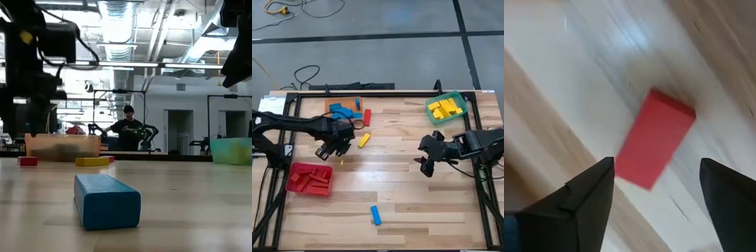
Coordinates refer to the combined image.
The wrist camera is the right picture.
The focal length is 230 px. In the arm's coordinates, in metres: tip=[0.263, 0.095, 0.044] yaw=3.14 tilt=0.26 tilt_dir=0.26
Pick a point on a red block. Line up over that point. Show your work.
Red block: pixel (656, 139)
Where the gripper would land: (665, 144)
Offset right in the image ~ -0.006 m
Offset up in the image ~ 0.002 m
Image right, in the arm's axes = (cos(yaw), sin(yaw)) = (cos(3.14), sin(3.14)) = (-1.000, 0.002)
Image up, in the arm's axes = (-sin(yaw), cos(yaw)) = (-0.002, -1.000)
Move = offset right * image right + offset up * image up = -0.006 * (-1.000, 0.002) + 0.002 * (-0.002, -1.000) = (0.006, -0.002) m
Target = tip + move = (0.263, 0.095) + (0.006, -0.002) = (0.269, 0.093) m
Length of the move = sqrt(0.006**2 + (-0.002)**2) = 0.006 m
Lined up before the move (within 0.02 m)? 0.006 < 0.02, so yes
